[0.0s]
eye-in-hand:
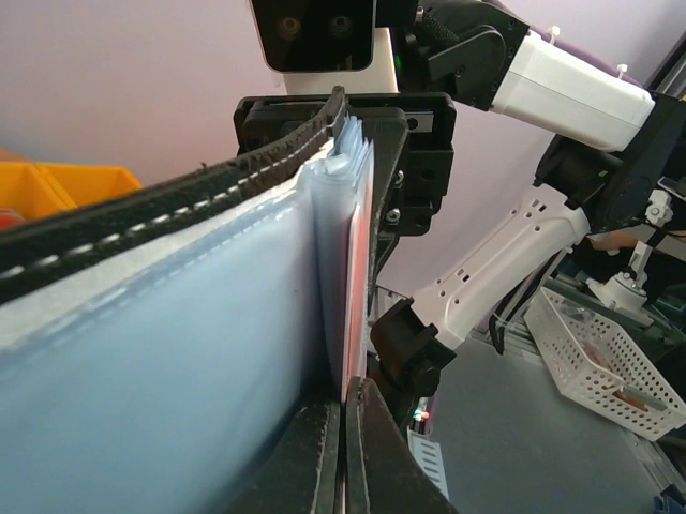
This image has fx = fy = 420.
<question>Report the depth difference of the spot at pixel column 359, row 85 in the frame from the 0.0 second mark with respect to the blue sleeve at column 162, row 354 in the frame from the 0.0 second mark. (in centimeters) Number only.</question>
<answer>13.0</answer>
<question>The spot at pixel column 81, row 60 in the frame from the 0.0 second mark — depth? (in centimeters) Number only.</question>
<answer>65.8</answer>
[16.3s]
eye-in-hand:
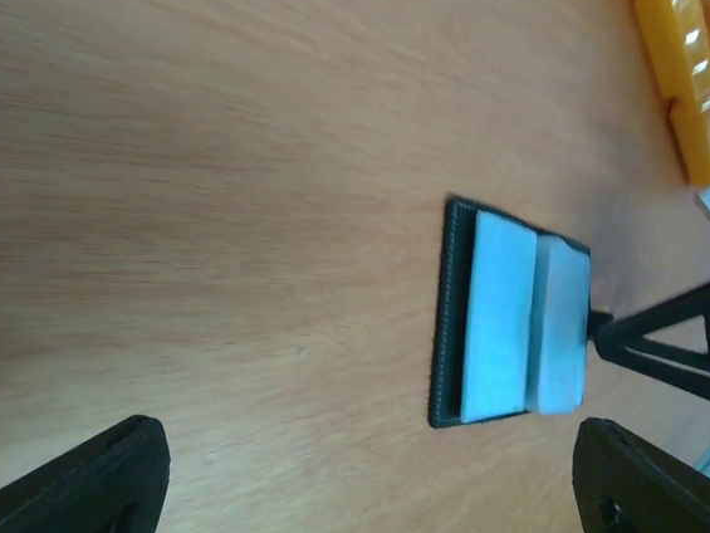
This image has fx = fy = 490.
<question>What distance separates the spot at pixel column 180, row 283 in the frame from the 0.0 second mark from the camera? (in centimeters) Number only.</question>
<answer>5.2</answer>
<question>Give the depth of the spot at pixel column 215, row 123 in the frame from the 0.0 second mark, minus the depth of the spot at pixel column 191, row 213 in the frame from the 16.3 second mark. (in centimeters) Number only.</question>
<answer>54.2</answer>
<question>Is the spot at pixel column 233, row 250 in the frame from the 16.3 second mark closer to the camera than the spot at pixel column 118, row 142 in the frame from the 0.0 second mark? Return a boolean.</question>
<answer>true</answer>
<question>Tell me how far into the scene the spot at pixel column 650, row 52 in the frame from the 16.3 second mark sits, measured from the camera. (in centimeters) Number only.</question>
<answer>40.6</answer>
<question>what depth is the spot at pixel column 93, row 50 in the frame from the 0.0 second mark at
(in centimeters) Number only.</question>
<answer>65.1</answer>
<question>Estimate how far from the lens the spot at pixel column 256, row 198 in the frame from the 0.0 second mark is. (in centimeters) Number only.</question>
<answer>6.5</answer>
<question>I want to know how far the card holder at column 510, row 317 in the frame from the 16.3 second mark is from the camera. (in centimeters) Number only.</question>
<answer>24.9</answer>
